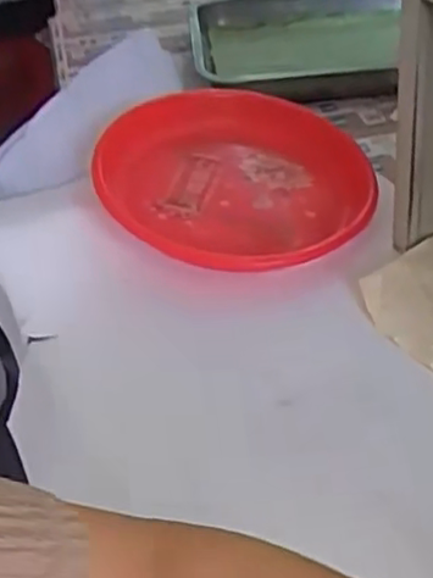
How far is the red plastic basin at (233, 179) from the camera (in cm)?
71.9
